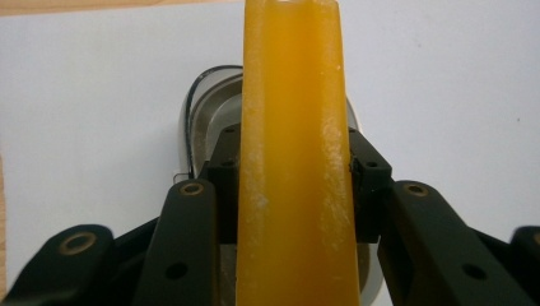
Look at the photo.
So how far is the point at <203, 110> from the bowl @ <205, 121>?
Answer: approx. 0.2 inches
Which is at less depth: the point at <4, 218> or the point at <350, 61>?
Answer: the point at <4, 218>
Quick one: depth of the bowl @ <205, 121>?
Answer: approx. 5.6 inches
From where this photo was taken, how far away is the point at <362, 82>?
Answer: approx. 8.0 inches
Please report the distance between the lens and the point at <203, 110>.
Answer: approx. 5.5 inches
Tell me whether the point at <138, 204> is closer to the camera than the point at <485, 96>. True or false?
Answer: true
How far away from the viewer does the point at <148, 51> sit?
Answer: approx. 7.0 inches
